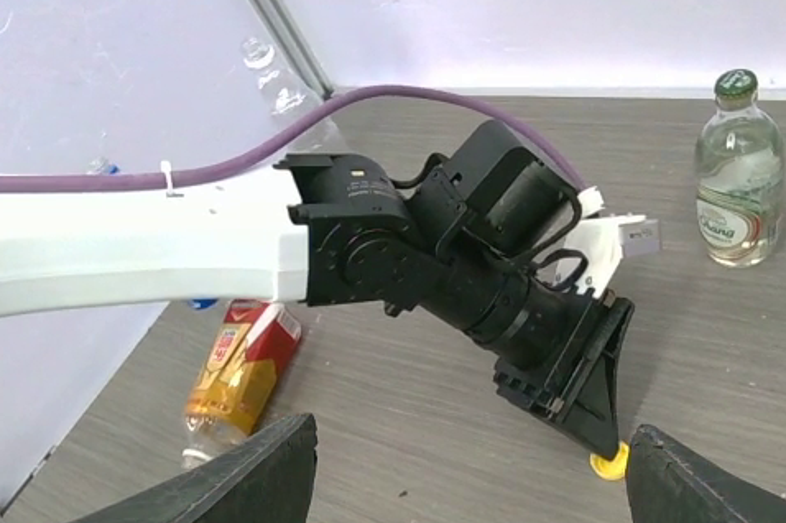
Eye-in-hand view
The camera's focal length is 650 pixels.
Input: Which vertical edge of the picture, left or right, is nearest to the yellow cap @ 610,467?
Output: right
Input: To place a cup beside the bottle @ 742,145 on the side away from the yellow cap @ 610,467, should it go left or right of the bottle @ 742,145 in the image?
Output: right
